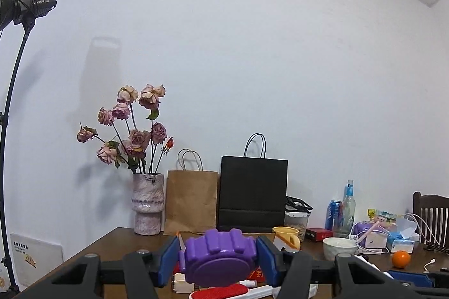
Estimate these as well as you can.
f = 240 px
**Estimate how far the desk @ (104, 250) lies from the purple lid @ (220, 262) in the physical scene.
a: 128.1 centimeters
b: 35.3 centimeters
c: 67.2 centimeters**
c: 67.2 centimeters

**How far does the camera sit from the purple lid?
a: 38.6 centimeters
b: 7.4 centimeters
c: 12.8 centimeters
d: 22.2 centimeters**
c: 12.8 centimeters

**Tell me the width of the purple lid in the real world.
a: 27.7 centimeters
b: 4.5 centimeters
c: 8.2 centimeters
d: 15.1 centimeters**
b: 4.5 centimeters

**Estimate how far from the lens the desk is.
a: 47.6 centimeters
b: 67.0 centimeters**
b: 67.0 centimeters

